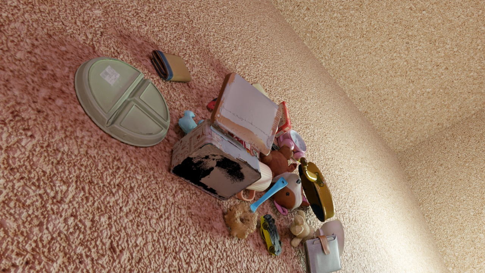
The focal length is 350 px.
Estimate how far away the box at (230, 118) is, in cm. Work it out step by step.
Edge pixels: (265, 96), (196, 187)
Actual span ≈ 25.9 cm
Span in the image = √((265 - 196)² + (187 - 96)²) = 114 px
Distance from the camera = focal length · actual span / span in the image = 350 · 25.9 / 114 = 79.5 cm
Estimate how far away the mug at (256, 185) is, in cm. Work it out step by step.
Edge pixels: (266, 165), (241, 200)
Actual span ≈ 11.4 cm
Span in the image = √((266 - 241)² + (200 - 165)²) = 43 px
Distance from the camera = focal length · actual span / span in the image = 350 · 11.4 / 43 = 92.8 cm
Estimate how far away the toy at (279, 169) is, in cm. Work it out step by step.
Edge pixels: (274, 149), (294, 208)
Actual span ≈ 18.3 cm
Span in the image = √((294 - 274)² + (208 - 149)²) = 62 px
Distance from the camera = focal length · actual span / span in the image = 350 · 18.3 / 62 = 103.3 cm
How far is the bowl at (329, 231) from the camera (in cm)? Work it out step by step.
Edge pixels: (316, 229), (343, 250)
Actual span ≈ 10.6 cm
Span in the image = √((343 - 316)² + (250 - 229)²) = 34 px
Distance from the camera = focal length · actual span / span in the image = 350 · 10.6 / 34 = 109.1 cm
